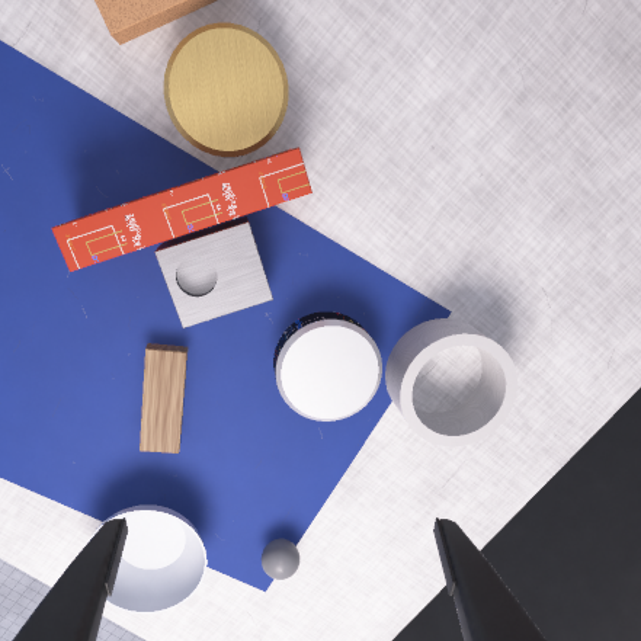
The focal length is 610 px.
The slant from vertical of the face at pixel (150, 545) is 90 deg.
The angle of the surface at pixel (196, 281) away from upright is 90 deg.
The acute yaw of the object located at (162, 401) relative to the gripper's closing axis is 83 deg.
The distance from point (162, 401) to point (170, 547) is 14 centimeters.
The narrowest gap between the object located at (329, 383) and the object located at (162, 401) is 7 centimeters.
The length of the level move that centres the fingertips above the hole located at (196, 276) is 4 centimeters.
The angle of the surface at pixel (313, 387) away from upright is 90 deg.
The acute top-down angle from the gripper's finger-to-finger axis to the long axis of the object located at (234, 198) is 18 deg.
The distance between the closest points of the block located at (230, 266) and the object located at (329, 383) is 3 centimeters.
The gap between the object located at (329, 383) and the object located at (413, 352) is 1 centimeter.
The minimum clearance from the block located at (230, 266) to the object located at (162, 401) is 3 centimeters.
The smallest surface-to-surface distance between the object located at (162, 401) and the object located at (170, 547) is 4 centimeters.
